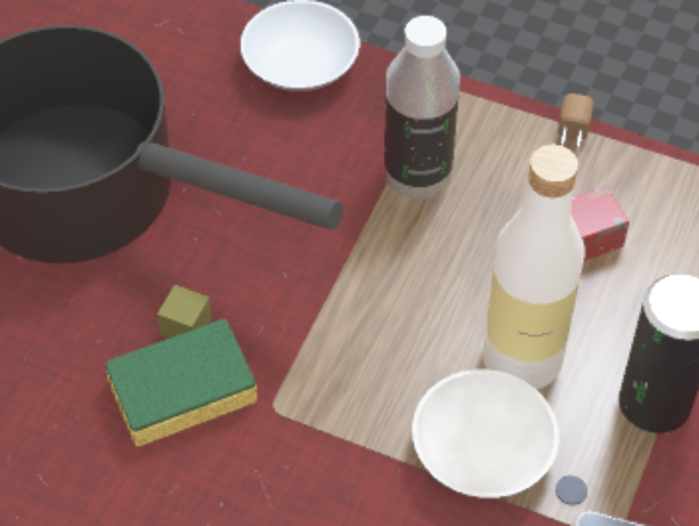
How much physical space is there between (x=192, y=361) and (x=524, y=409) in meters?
0.245

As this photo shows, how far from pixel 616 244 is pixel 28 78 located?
1.622 ft

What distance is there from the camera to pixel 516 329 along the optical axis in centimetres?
114.8

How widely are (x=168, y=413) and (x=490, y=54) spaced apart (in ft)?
4.260

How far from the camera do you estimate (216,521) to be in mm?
1150

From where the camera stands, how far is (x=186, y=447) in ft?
3.883

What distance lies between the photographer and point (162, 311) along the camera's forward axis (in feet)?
3.993

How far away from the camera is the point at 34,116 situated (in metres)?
1.361

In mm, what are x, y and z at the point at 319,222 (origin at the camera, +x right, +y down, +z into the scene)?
(-21, -29, 1158)

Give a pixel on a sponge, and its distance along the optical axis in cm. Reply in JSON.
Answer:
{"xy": [182, 381], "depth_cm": 118.3}

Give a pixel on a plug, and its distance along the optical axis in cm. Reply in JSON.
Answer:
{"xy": [574, 118], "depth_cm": 132.9}

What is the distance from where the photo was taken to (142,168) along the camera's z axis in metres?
1.230

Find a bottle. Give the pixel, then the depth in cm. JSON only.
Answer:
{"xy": [421, 112], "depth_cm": 122.8}

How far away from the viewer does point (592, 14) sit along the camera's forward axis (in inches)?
94.48

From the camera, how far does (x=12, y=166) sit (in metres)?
1.330

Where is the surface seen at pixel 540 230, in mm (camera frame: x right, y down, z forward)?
(125, -22, 1072)
